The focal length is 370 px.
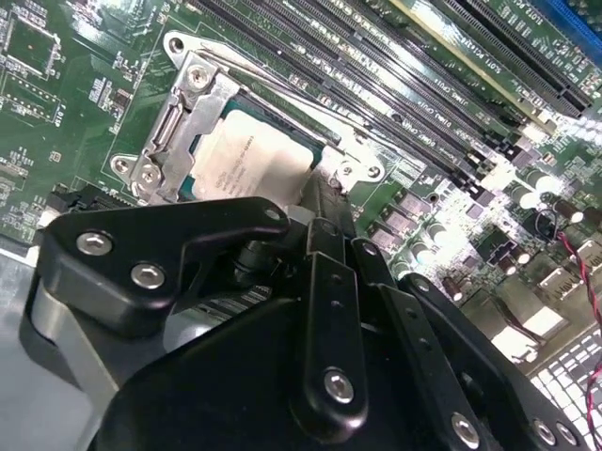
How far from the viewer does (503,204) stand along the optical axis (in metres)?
0.18

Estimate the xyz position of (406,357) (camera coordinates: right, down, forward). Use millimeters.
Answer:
(23, 29, 79)

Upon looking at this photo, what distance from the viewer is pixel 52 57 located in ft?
0.46

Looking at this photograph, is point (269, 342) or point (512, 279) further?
point (512, 279)

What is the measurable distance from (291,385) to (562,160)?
0.558 feet

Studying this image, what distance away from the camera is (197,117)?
147 mm

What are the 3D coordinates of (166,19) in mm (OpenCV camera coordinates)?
(-49, -76, 136)

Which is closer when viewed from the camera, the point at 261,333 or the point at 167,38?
the point at 261,333

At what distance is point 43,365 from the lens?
0.255 feet

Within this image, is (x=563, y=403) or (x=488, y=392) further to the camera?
(x=563, y=403)

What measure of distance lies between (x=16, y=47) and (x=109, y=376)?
14.2 cm

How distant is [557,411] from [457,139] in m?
0.11

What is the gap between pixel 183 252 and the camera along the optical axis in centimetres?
8.1

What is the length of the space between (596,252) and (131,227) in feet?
0.66

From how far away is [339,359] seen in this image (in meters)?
0.07

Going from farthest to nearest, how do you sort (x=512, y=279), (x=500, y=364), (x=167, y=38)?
(x=512, y=279)
(x=167, y=38)
(x=500, y=364)

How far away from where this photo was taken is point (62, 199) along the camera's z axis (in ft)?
0.49

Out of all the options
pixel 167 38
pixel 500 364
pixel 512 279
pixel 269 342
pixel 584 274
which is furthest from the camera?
pixel 512 279

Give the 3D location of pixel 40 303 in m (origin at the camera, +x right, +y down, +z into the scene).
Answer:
(-0.050, 0.015, 0.071)

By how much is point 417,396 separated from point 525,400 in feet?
0.11

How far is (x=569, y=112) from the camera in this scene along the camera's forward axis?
5.88 inches

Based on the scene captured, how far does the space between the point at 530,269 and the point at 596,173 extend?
5.4 cm

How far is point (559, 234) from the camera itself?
166mm
